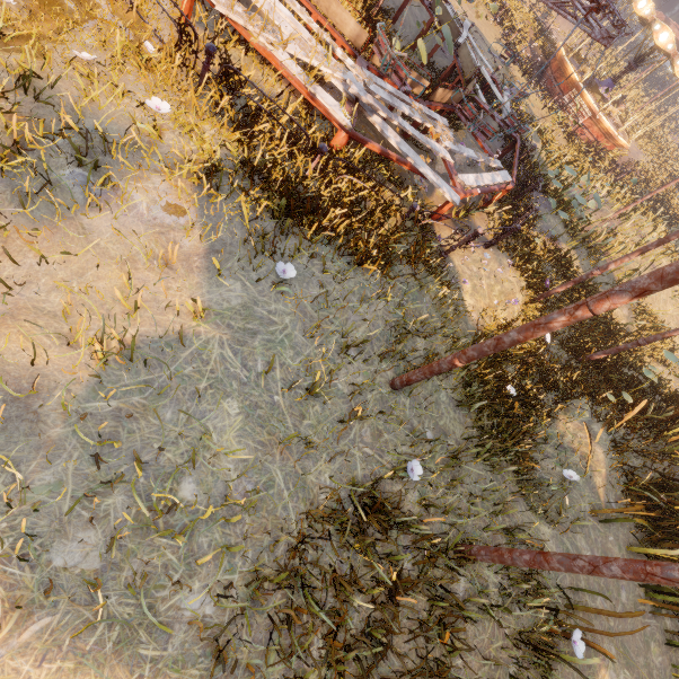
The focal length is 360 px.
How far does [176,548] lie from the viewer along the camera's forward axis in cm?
295

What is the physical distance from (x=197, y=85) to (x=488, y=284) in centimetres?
748

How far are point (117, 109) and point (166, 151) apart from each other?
0.78 m

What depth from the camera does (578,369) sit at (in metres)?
9.86

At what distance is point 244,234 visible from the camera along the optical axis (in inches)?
186

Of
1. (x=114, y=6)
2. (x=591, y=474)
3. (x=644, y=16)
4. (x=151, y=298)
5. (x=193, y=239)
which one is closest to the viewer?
(x=151, y=298)

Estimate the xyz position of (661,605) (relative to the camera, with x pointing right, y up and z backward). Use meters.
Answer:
(5.35, -4.41, -5.98)

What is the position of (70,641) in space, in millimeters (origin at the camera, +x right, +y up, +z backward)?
(-1841, -2066, -2476)

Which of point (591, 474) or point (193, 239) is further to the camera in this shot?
point (591, 474)

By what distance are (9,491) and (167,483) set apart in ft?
3.36

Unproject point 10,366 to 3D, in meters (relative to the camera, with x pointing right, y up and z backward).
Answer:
(-2.76, -0.22, -3.04)

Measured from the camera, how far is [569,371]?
28.6ft

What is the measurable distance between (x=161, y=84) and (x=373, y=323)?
4.57 m

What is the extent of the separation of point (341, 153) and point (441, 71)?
379 inches

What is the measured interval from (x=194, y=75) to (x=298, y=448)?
19.5 feet

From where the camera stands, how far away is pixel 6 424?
2852 millimetres

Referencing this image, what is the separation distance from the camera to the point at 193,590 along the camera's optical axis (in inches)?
114

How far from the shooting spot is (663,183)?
26.3 meters

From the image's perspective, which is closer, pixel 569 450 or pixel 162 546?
pixel 162 546

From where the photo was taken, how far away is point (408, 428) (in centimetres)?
465

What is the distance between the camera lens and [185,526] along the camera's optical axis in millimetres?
3041

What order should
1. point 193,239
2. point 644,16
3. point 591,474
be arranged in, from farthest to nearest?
point 644,16
point 591,474
point 193,239
